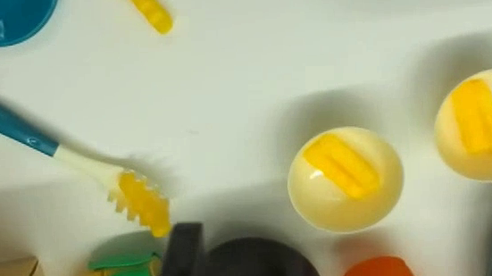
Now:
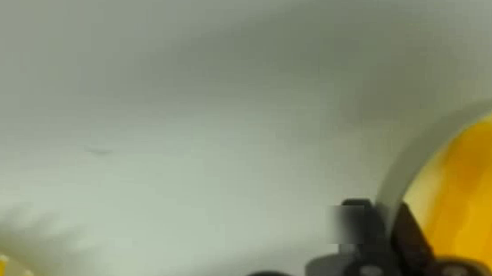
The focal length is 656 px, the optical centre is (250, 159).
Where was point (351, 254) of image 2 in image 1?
on the gripper
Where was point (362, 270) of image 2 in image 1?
on the gripper
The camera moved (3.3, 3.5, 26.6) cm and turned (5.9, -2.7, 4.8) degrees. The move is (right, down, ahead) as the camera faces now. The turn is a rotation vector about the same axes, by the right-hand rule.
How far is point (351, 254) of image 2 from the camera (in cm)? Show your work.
Same point in image 1: it moves with the camera, so can't triangulate
Depth ≈ 14.5 cm
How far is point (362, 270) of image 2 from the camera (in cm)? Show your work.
Same point in image 1: it moves with the camera, so can't triangulate
Depth ≈ 12.9 cm
